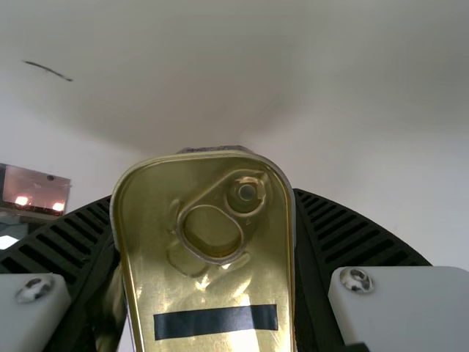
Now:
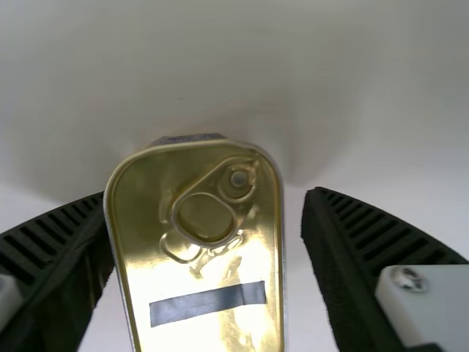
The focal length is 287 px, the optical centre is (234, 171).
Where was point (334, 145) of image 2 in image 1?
[343, 134]
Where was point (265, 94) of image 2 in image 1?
[291, 95]
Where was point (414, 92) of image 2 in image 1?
[405, 91]
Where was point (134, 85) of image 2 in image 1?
[194, 91]
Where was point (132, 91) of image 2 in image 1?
[193, 95]
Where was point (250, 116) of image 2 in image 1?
[280, 112]
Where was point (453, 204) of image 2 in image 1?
[440, 180]
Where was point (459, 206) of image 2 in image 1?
[445, 181]
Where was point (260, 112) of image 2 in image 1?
[287, 109]
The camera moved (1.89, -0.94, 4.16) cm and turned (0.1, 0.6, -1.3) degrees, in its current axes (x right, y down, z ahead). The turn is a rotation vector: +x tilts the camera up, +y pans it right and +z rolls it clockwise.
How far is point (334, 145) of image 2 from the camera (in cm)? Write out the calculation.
In image 1: (343, 134)
Lens distortion: small
Without the rotation = (343, 134) rotated by (-0.1, -0.6, 1.3) degrees = (340, 137)
Parallax in y = 137 - 145 = -8 px, too small to triangulate
Depth ≈ 14.3 cm
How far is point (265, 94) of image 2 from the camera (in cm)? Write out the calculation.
In image 1: (291, 95)
Lens distortion: small
Without the rotation = (291, 95) rotated by (-0.1, -0.6, 1.3) degrees = (290, 97)
Parallax in x = 290 - 265 = 25 px
Pixels from centre = 290 - 234 = 56 px
Depth = (focal length * move right - pixels from centre * move ahead) / parallax = (287 * 1.89 - 56 * 4.16) / 25 = (542.43 - 232.96) / 25 = 309.47 / 25 = 12.4 cm
